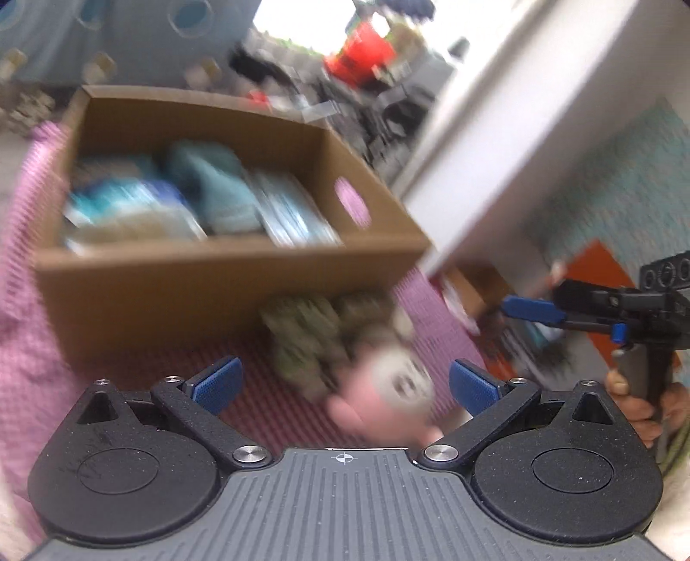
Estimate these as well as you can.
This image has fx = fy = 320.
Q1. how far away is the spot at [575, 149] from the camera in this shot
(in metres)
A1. Its depth is about 0.920 metres.

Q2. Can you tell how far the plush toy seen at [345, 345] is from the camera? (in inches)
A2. Somewhere near 12.1 inches.

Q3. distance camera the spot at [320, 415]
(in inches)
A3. The depth is 10.9 inches.

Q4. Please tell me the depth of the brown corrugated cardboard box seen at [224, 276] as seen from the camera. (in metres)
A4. About 0.201 metres.

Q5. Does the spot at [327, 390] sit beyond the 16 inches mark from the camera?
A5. no

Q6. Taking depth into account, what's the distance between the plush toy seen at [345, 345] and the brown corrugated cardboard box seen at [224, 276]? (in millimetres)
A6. Around 145 millimetres.

